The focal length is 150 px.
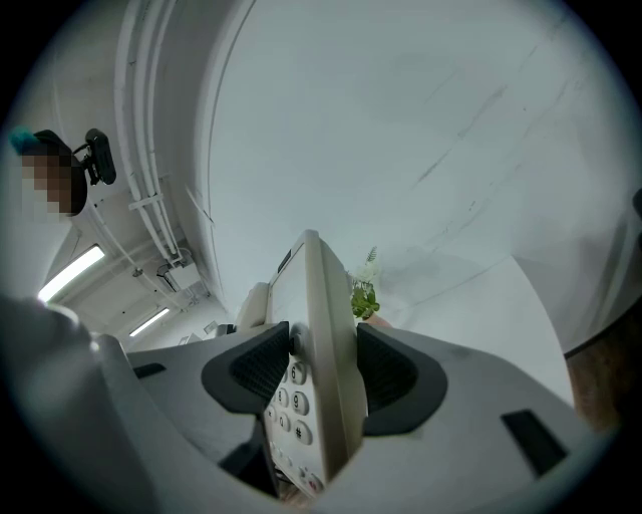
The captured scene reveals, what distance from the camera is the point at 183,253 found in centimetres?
255.9

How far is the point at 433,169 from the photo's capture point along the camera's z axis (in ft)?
0.903

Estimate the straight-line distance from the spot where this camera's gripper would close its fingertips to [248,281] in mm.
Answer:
1466

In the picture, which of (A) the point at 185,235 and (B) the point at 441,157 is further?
(A) the point at 185,235

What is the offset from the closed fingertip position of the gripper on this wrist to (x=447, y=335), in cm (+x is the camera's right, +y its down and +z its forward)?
(31.5, 14.9, 16.2)

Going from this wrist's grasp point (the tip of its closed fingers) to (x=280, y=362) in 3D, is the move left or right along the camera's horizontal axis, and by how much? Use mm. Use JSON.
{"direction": "left", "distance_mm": 21}

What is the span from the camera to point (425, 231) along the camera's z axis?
0.352 meters

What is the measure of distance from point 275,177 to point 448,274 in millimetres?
697

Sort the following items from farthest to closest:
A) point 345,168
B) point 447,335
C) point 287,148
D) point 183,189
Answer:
point 183,189, point 287,148, point 345,168, point 447,335

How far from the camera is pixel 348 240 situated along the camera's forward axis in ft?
1.676

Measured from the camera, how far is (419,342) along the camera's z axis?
0.067 meters

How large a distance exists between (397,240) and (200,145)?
1.474m

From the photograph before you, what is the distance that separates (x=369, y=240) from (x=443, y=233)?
214 millimetres

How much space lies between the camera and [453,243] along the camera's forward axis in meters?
0.317

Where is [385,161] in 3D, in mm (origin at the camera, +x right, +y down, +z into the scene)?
(168, -228, 331)

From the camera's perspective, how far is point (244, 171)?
66.4 centimetres

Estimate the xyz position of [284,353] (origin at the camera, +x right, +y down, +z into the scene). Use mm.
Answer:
(-26, 77, 99)

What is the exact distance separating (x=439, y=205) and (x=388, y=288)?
317 millimetres

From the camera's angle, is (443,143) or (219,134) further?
(219,134)

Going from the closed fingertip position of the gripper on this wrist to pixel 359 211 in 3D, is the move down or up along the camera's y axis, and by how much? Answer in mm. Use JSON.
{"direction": "up", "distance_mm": 174}

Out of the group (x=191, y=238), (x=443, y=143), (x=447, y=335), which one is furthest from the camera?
(x=191, y=238)

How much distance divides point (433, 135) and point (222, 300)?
188.79 inches

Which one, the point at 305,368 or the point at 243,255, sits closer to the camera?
the point at 305,368

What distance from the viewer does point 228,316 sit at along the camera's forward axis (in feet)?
15.129

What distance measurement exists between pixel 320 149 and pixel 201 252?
2918mm

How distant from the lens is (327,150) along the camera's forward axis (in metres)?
0.401

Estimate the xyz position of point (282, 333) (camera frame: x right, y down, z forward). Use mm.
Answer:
(-26, 58, 97)
